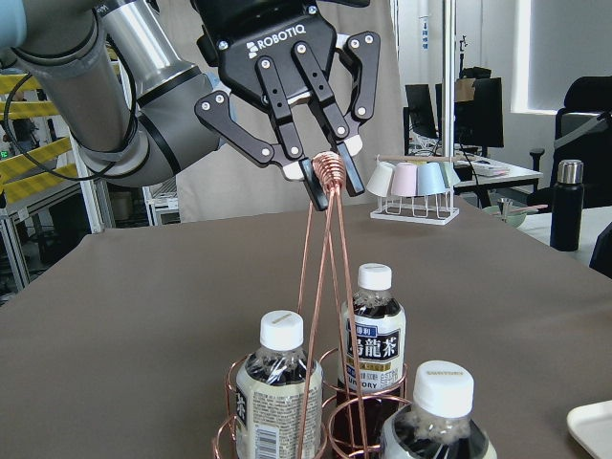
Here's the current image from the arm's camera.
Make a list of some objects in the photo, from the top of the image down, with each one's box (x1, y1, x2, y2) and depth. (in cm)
- black computer monitor: [435, 77, 504, 148], 217.0 cm
- white cup rack: [366, 156, 459, 226], 131.4 cm
- black thermos bottle: [550, 160, 584, 251], 117.0 cm
- pastel cup: [366, 162, 395, 198], 126.1 cm
- pastel cup: [439, 162, 461, 189], 124.1 cm
- pastel cup: [391, 163, 418, 197], 121.5 cm
- pastel cup: [417, 163, 447, 196], 118.5 cm
- bottle with white cap: [334, 263, 406, 445], 39.7 cm
- bottle with white cap: [236, 311, 322, 459], 31.1 cm
- bottle with white cap: [381, 361, 497, 459], 25.1 cm

